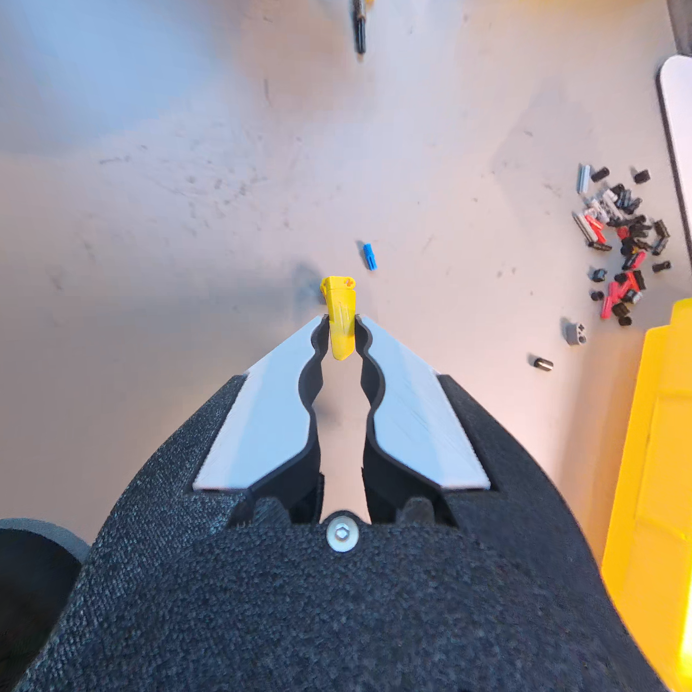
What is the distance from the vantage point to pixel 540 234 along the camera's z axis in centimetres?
20.9

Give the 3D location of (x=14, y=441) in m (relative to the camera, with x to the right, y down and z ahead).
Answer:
(-0.153, 0.044, 0.134)

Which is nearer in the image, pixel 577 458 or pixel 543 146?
pixel 577 458

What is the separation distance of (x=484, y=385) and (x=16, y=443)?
0.25 m

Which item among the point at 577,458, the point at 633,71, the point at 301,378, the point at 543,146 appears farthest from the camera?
the point at 633,71

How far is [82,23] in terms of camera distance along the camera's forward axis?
0.16 m

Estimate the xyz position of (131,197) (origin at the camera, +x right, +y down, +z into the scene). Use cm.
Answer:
(-11.5, -8.0, 15.6)

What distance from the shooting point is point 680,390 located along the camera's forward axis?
167mm

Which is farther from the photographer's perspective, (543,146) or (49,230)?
(543,146)

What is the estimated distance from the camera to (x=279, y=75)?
0.596 feet

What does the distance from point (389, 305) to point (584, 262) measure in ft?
0.52

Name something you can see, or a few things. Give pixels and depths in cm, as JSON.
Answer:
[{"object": "blue pin", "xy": [369, 256], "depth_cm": 17.5}]

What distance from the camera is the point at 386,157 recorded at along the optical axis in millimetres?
191

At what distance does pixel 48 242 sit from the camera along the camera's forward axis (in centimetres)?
14.6

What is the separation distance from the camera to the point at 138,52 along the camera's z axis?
6.52 inches

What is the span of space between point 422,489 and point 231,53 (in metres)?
0.25

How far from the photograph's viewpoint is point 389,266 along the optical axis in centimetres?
18.2

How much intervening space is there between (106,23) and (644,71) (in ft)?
1.33
